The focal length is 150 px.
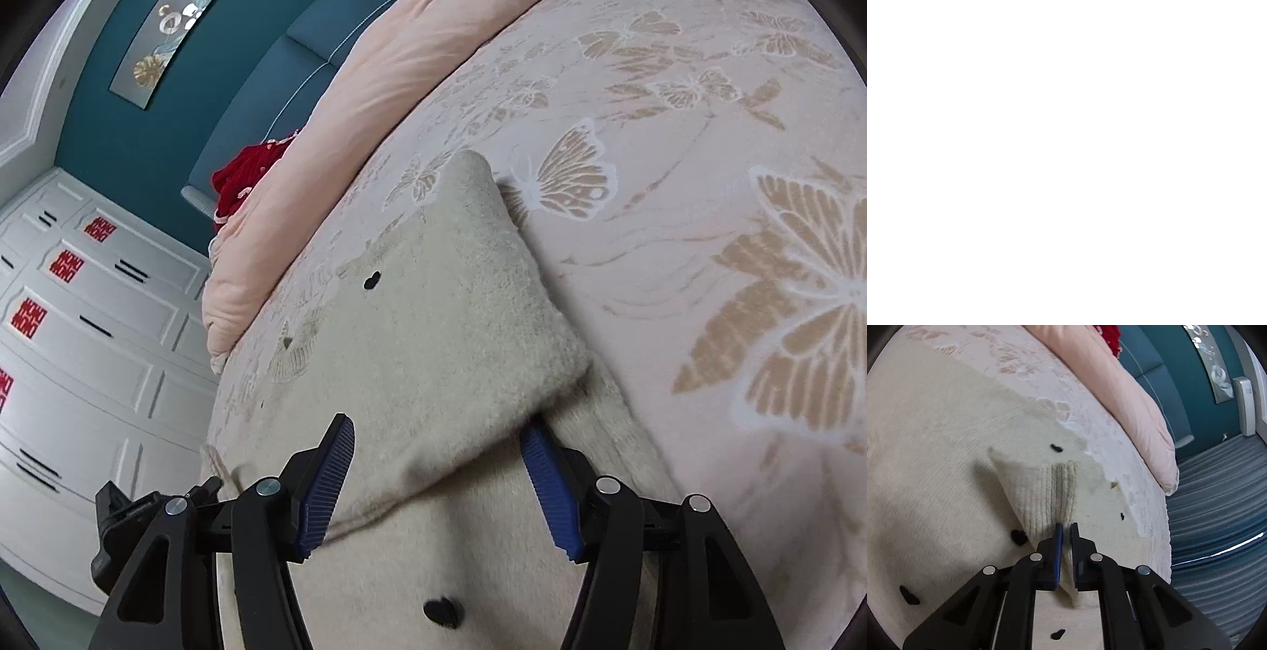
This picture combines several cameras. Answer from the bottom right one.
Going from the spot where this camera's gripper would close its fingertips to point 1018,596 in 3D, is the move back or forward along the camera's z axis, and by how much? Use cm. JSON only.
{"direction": "back", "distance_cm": 8.1}

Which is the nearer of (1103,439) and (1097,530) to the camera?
(1097,530)

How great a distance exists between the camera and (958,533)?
0.11 meters

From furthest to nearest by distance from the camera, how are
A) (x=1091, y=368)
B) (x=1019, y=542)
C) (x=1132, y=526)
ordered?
(x=1091, y=368) > (x=1132, y=526) > (x=1019, y=542)

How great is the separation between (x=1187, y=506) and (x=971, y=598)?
6.497 ft

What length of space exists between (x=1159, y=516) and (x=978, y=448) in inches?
38.93

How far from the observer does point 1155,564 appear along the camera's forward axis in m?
0.53

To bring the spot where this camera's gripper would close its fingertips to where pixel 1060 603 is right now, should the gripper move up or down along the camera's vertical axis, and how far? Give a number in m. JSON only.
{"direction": "down", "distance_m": 0.114}

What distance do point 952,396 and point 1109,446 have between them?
16.36 inches

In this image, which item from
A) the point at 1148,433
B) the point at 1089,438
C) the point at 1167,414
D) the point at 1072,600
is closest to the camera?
the point at 1072,600

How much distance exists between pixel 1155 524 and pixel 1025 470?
2.498 feet

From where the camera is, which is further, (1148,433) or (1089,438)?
(1148,433)

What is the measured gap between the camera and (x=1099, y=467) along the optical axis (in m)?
0.30

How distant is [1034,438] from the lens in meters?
0.21

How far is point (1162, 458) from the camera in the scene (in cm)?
94.8

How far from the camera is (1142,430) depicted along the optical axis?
27.56 inches

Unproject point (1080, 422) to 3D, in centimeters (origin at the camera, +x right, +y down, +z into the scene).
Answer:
(3.4, -15.8, 34.7)

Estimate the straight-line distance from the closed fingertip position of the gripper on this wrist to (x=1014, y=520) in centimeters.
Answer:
5.9

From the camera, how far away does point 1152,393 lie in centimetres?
112.5

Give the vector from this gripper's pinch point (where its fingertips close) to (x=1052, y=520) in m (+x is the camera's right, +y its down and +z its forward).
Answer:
(-0.012, -0.006, 0.002)

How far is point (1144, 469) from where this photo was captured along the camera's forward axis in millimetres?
813

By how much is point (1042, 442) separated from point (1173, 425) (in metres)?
1.79

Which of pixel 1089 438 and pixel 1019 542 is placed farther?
pixel 1089 438

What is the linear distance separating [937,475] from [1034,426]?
0.16m

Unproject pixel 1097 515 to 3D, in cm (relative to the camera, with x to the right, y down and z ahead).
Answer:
(5.6, 5.2, 27.5)

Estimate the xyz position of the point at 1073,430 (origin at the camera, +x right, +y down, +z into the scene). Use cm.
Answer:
(1.5, -12.1, 31.1)

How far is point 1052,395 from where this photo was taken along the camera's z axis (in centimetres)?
29.3
